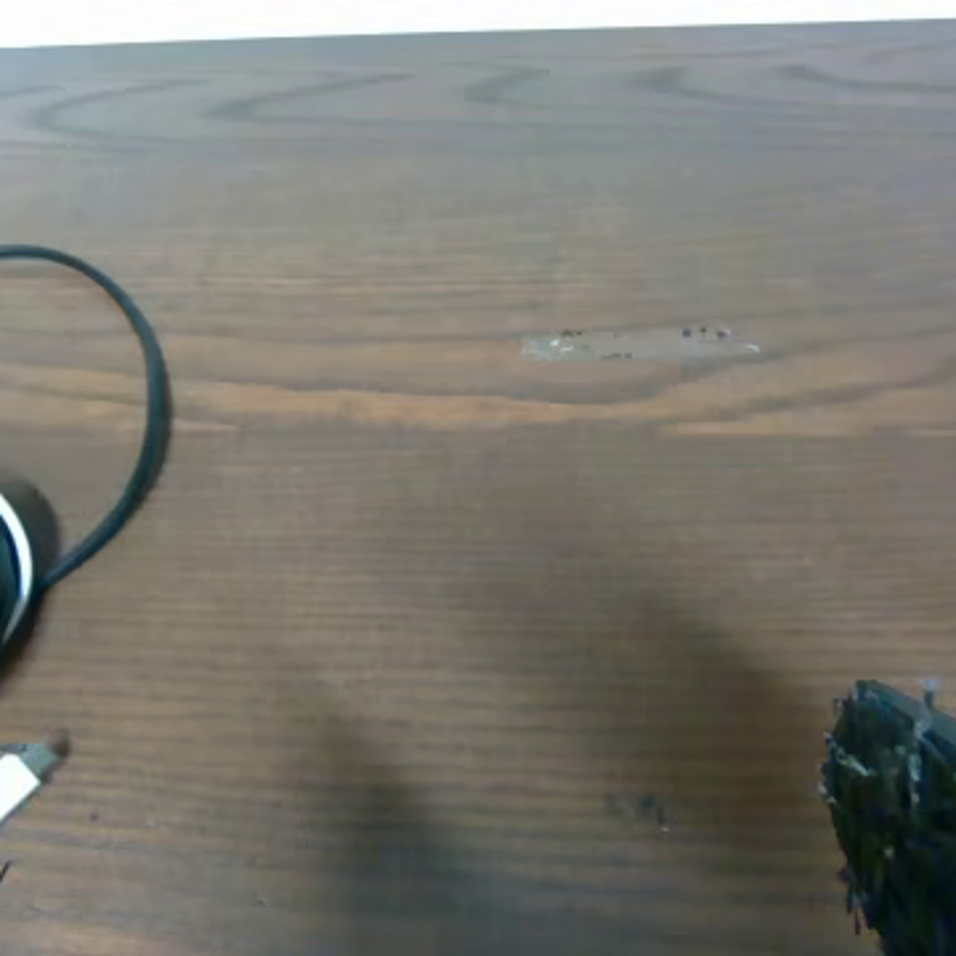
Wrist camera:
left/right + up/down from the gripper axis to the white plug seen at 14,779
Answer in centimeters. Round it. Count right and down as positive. (-9, 8)
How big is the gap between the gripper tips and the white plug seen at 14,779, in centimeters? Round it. 14
